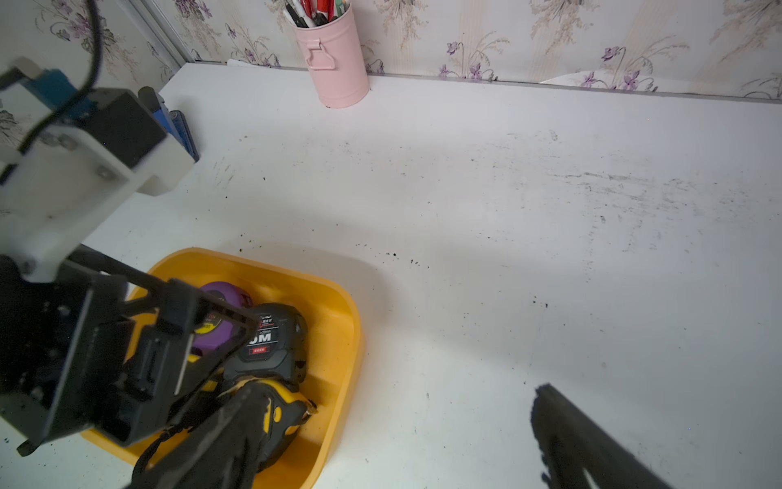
camera range to the pink pen cup located at column 330, row 45 = 39 centimetres
the pink pen cup located at column 330, row 45 grasp width = 9 centimetres
